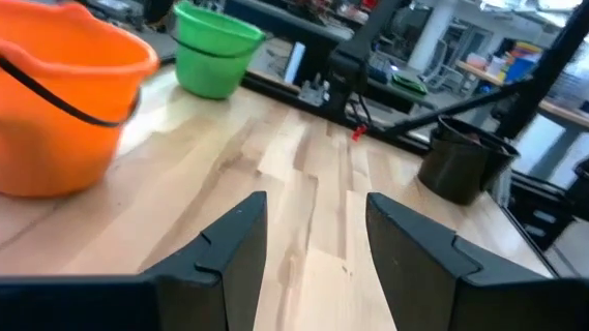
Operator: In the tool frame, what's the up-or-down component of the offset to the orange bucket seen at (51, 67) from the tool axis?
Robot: Up 3.2 cm
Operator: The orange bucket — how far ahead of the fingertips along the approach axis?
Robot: 11.9 cm
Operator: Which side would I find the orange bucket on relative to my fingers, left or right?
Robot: Left
